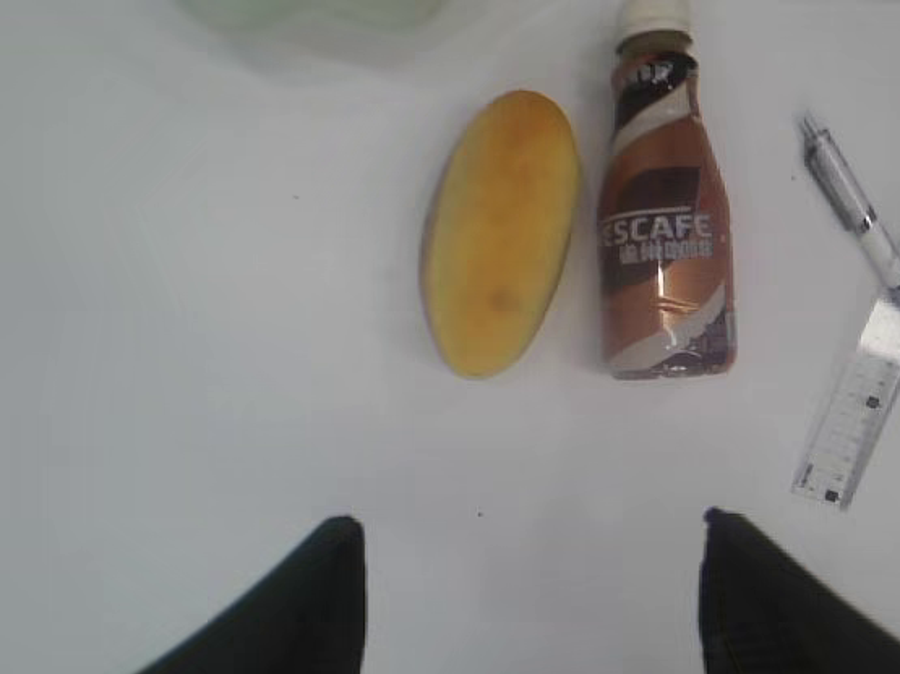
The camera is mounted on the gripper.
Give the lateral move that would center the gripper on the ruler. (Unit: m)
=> right by 0.159
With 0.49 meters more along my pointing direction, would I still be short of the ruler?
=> no
